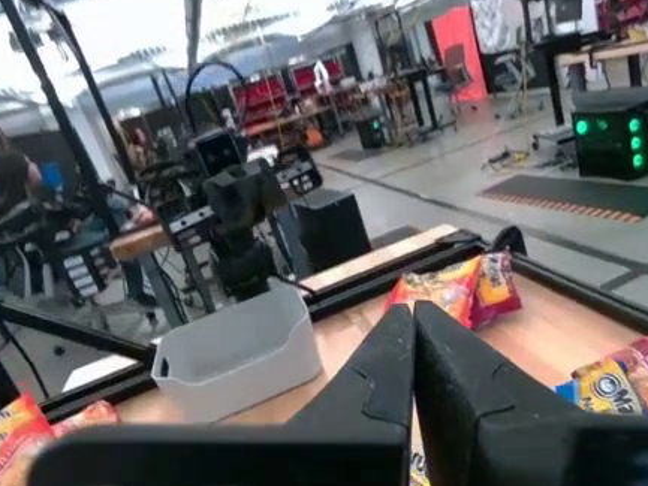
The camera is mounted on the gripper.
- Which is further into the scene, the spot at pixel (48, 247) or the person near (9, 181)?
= person near (9, 181)
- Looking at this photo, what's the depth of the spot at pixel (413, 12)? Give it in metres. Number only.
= 5.47
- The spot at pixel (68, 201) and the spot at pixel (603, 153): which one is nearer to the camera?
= spot at pixel (68, 201)
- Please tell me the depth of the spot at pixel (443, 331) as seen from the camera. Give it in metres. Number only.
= 0.09
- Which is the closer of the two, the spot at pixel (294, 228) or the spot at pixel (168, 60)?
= spot at pixel (294, 228)
